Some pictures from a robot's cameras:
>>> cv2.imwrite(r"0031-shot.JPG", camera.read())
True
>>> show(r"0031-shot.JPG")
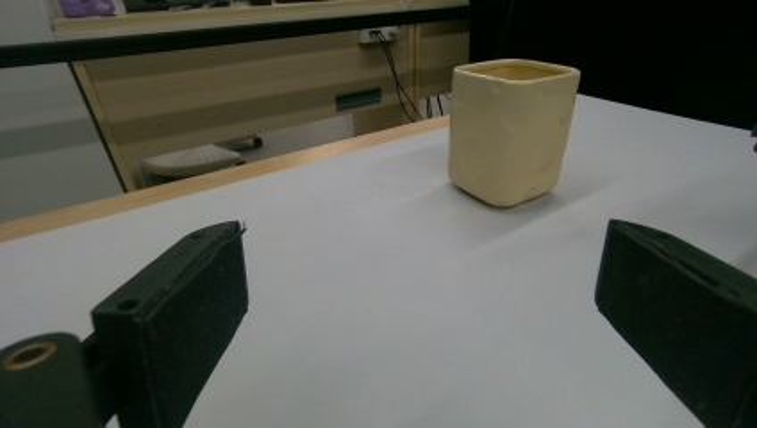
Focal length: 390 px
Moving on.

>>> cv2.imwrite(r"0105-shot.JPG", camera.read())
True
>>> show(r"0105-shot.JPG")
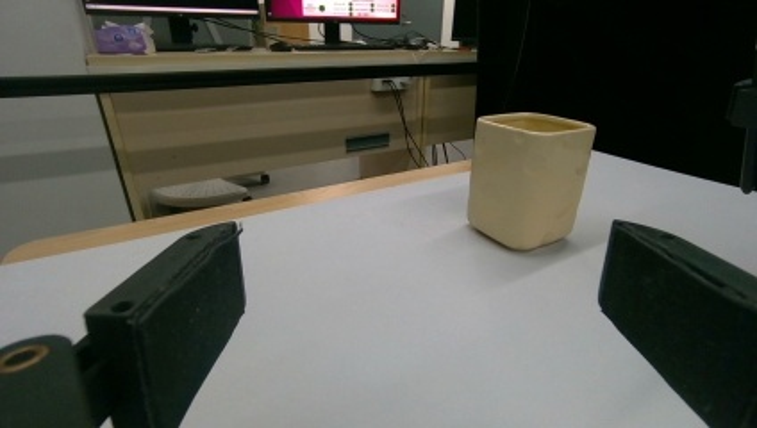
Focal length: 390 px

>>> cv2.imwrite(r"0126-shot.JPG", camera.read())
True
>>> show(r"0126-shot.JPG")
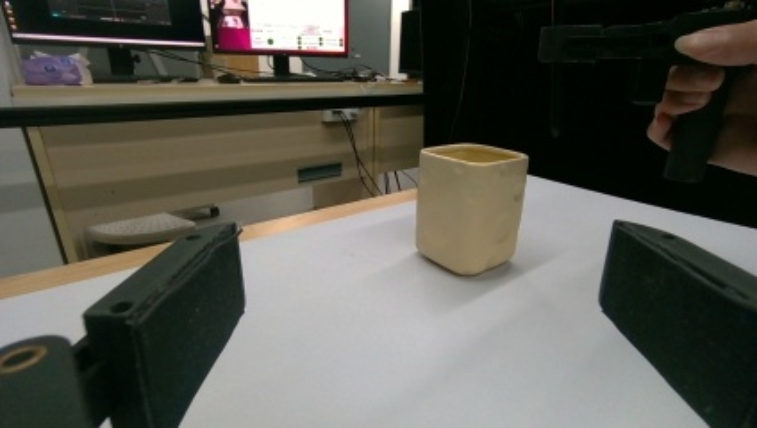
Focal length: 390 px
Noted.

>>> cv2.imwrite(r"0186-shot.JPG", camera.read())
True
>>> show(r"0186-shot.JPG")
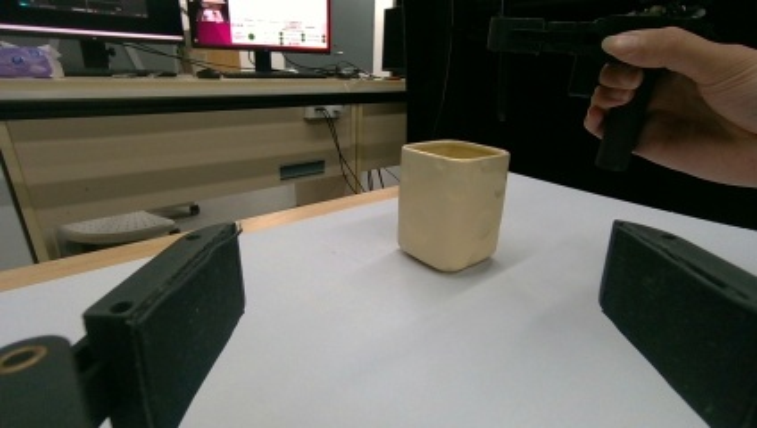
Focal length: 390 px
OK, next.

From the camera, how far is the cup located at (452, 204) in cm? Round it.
Around 33 centimeters.

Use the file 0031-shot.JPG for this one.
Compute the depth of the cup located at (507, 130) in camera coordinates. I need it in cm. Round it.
Maybe 30 centimeters.

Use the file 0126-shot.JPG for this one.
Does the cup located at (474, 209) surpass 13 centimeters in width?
No

